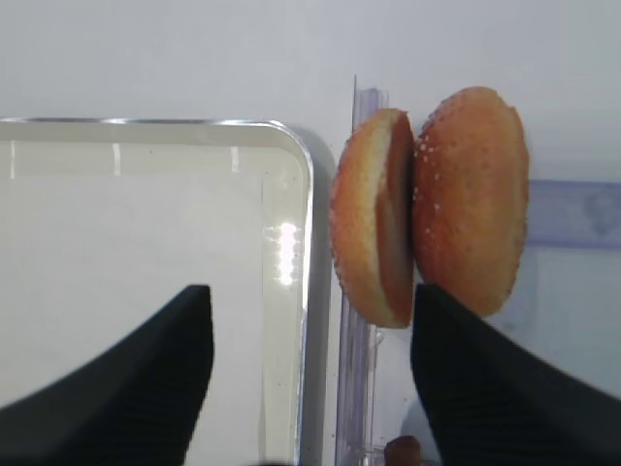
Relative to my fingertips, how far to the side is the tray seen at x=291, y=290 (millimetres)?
11 mm left
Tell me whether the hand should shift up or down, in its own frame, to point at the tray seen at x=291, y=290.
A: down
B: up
A
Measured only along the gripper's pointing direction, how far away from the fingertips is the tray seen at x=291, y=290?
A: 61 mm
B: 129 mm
B
